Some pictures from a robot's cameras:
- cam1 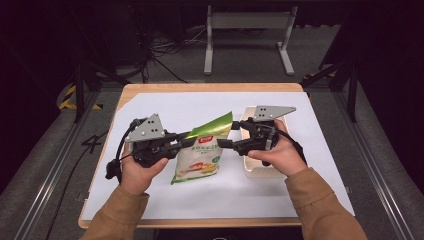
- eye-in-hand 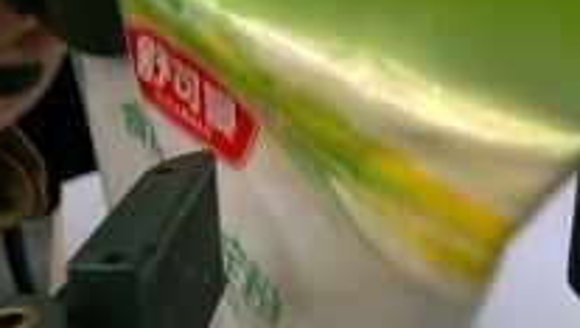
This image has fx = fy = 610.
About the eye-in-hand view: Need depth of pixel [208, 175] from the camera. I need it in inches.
roughly 3.7 inches
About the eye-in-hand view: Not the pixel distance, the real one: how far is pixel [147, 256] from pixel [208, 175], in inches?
roughly 0.9 inches
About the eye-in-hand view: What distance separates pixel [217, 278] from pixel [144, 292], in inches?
roughly 1.2 inches
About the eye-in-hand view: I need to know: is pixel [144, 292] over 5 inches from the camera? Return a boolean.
false
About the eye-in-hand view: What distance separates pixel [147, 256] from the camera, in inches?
roughly 2.9 inches
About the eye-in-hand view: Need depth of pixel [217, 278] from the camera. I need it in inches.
roughly 4.0 inches
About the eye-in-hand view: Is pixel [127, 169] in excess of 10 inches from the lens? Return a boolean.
false
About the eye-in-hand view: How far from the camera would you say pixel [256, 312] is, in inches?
roughly 5.7 inches
